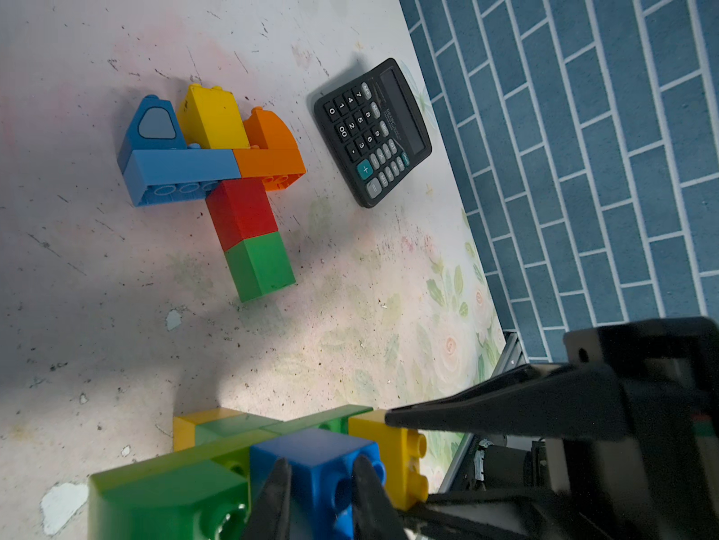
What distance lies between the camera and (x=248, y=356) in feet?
0.70

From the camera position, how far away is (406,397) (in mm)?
348

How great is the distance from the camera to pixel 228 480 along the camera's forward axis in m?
0.08

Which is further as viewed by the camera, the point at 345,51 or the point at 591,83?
the point at 591,83

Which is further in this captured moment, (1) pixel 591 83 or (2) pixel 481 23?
(2) pixel 481 23

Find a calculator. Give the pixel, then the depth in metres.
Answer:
(371, 135), 0.359 metres

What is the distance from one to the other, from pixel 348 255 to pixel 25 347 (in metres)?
0.25

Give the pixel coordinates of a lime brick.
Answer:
[171, 494]

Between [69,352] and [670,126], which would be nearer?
[69,352]

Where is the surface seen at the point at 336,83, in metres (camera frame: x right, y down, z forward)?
(-0.030, -0.201, 0.363)

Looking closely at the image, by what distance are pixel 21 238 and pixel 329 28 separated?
0.37 m

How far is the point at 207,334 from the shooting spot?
19.4cm

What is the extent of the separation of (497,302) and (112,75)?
686mm

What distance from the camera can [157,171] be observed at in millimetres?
162

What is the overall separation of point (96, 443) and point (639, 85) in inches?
27.39

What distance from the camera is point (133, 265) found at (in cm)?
16.8

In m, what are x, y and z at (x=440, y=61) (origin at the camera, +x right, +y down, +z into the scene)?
(0.141, -0.354, 0.600)

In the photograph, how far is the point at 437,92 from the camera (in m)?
0.62

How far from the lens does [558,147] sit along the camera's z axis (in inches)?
21.52
